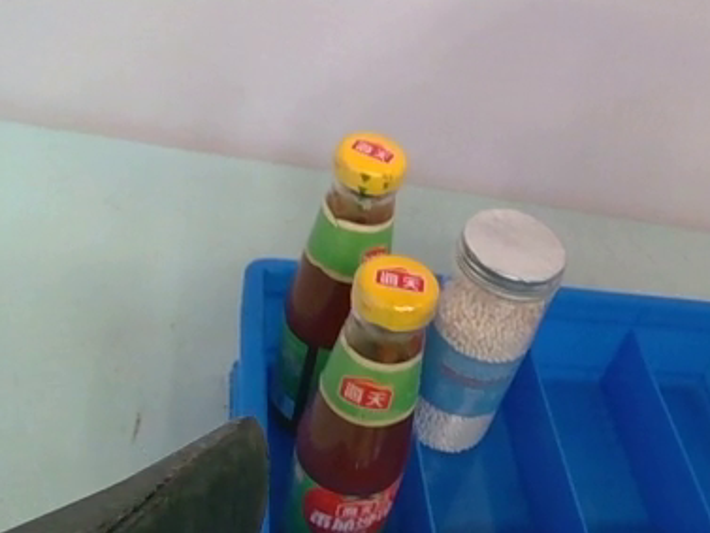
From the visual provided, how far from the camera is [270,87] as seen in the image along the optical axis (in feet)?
2.15

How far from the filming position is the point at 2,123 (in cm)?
65.2

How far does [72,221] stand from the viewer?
591 mm

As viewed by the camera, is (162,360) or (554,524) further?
(162,360)

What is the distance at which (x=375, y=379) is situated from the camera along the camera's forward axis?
328 mm

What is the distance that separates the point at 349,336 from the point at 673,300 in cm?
28.9

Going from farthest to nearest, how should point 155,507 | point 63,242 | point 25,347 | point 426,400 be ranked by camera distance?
point 63,242 > point 25,347 > point 426,400 > point 155,507

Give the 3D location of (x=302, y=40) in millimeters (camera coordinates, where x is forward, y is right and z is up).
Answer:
(629, -34, 165)

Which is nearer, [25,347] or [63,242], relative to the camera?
[25,347]

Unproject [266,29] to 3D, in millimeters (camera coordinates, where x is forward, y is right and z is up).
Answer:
(624, -59, 170)

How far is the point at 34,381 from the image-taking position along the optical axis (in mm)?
489

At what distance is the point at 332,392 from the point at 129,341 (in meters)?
0.22

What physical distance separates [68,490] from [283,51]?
1.146 feet

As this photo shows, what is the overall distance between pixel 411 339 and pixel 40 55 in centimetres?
43.3

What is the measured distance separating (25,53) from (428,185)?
12.29 inches

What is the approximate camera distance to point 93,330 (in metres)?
0.52

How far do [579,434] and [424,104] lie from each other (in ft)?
0.97

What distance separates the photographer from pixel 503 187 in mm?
722

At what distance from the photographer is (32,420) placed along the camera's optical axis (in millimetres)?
469

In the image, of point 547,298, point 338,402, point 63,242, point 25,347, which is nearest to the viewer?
point 338,402

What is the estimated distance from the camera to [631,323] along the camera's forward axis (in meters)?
0.52

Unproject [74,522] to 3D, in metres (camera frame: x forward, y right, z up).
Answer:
(0.100, -0.032, -0.030)

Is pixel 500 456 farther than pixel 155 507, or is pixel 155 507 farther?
pixel 500 456
